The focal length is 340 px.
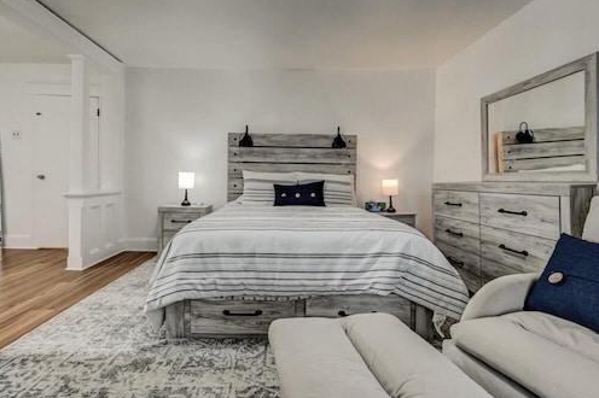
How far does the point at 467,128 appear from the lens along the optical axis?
3.71m

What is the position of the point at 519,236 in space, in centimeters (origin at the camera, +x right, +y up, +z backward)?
(139, -23, -224)

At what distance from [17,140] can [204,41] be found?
3080mm

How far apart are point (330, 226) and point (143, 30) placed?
105 inches

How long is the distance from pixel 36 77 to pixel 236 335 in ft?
14.9

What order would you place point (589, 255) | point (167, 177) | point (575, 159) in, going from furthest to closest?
1. point (167, 177)
2. point (575, 159)
3. point (589, 255)

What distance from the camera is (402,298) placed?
6.85ft

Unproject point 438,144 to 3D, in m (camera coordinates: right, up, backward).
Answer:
(1.75, 0.71, -4.32)

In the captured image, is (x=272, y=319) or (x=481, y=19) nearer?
(x=272, y=319)

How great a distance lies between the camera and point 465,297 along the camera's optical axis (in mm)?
2067

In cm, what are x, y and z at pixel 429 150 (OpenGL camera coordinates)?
(167, 65, -445)

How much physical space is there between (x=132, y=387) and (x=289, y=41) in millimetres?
3161

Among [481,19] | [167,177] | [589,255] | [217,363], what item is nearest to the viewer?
[589,255]

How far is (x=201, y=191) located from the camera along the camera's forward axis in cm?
435

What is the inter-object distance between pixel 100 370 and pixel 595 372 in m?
2.00

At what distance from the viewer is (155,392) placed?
5.19 feet

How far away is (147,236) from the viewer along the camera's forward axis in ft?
14.3

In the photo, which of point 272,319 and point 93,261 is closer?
point 272,319

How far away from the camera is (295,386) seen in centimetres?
97

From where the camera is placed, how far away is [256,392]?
161 centimetres

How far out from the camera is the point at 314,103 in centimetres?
434

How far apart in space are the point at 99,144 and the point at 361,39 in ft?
11.7
